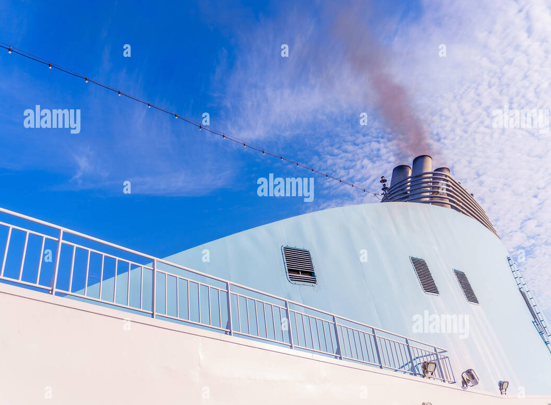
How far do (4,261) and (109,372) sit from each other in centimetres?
145

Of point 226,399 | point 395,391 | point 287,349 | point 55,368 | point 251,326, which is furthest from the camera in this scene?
point 251,326

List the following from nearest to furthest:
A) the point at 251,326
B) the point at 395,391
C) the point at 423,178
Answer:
the point at 395,391, the point at 251,326, the point at 423,178

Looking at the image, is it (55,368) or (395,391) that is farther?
(395,391)

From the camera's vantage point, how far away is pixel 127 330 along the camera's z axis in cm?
466

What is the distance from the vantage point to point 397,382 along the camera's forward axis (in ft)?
26.2

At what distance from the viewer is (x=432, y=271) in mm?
14369

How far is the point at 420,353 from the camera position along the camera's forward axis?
1082cm

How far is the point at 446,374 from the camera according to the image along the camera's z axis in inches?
421

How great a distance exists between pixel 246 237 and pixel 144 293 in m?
3.14

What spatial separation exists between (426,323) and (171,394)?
31.5ft

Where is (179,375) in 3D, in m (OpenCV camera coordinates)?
(-1.09, 1.97, 4.93)

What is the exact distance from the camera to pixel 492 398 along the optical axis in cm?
1084

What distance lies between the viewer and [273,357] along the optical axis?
6171 millimetres

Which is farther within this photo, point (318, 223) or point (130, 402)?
point (318, 223)

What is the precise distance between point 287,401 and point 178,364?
1.89 meters

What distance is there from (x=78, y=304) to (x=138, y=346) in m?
0.79

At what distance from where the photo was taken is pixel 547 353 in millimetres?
16771

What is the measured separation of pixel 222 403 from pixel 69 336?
6.66ft

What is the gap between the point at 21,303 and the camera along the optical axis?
3.95 metres

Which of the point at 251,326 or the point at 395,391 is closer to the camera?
the point at 395,391

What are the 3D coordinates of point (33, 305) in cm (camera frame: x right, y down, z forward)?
(-221, 94, 401)

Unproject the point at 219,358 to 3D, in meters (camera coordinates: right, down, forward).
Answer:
(-0.70, 1.97, 5.45)
